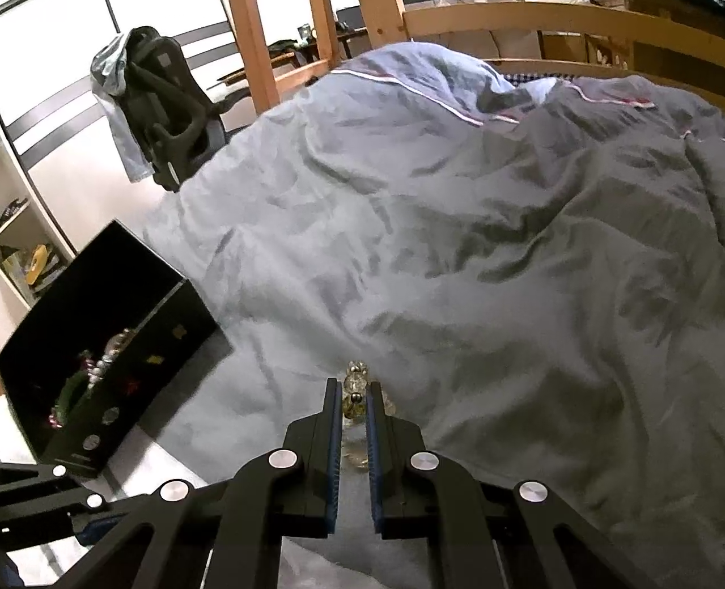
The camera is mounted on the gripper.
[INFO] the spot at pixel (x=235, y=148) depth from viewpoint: 38.3 centimeters
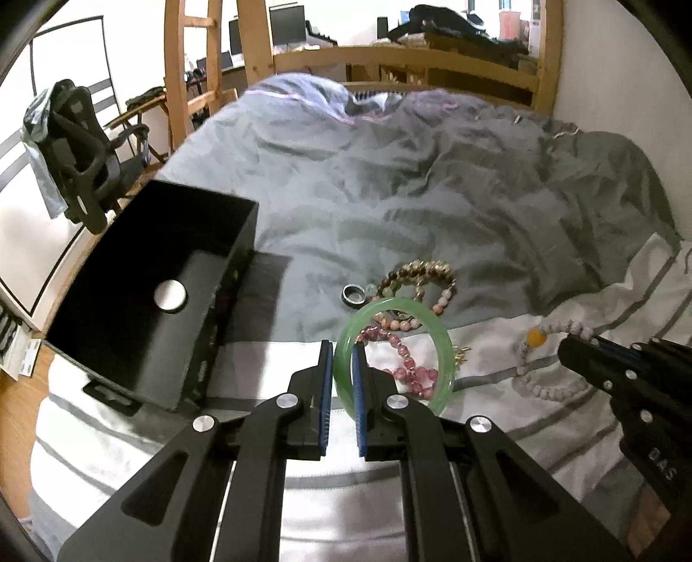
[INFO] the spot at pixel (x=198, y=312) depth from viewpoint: 20.2 centimeters
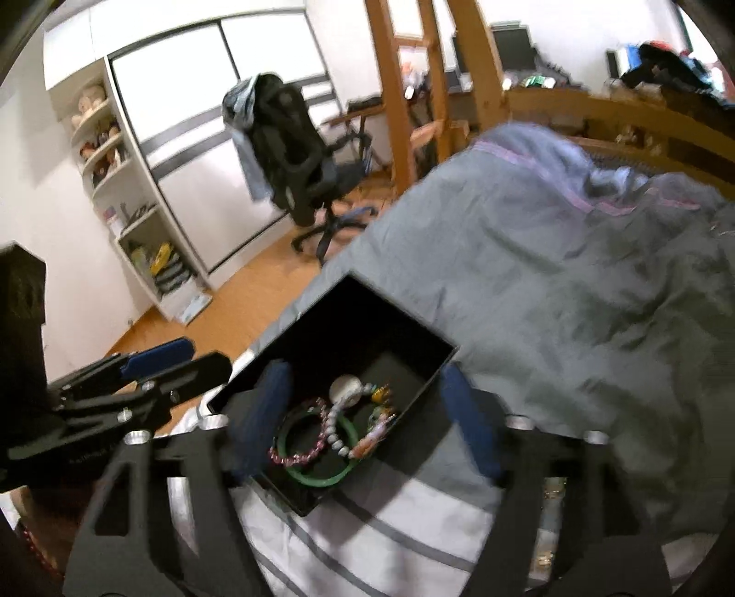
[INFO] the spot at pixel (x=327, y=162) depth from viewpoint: 125.2 centimeters
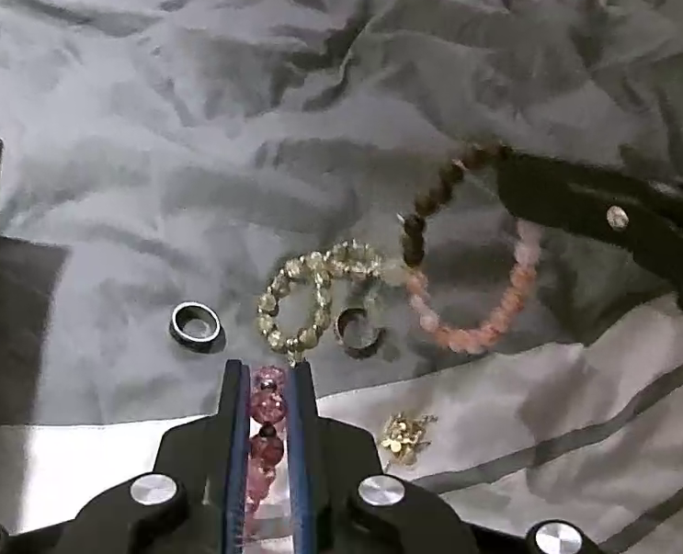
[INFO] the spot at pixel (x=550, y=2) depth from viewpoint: 43.1 centimeters
